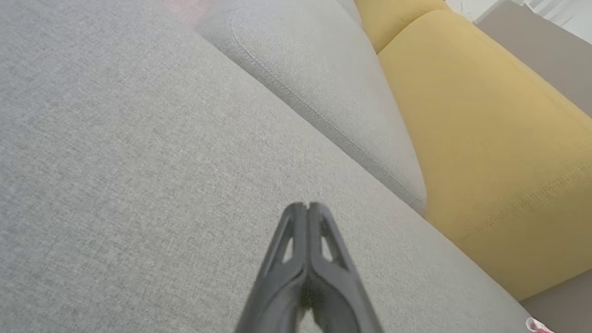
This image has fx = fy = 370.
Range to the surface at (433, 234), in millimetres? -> 518 millimetres
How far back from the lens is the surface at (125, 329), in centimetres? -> 16.1 centimetres
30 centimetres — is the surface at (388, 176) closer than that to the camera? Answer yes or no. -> no
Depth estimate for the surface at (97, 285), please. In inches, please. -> 6.5 inches
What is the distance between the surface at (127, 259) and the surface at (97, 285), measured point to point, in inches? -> 0.8 inches
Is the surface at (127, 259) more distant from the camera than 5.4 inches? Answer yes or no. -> yes
